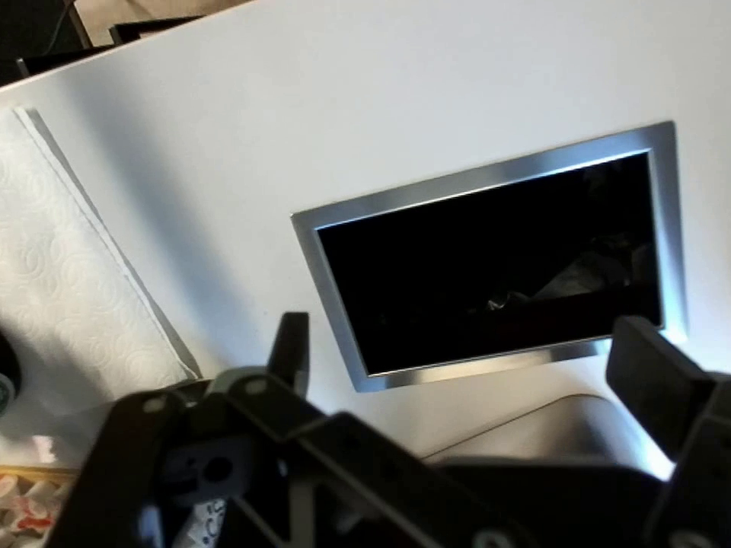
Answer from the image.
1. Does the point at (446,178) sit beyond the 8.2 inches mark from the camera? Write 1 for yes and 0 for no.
1
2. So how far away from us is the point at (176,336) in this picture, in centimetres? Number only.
51.2
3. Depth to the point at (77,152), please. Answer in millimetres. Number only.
438
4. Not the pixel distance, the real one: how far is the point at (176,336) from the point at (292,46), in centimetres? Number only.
27.9
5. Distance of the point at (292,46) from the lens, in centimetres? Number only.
38.0
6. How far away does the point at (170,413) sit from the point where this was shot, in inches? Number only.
4.1
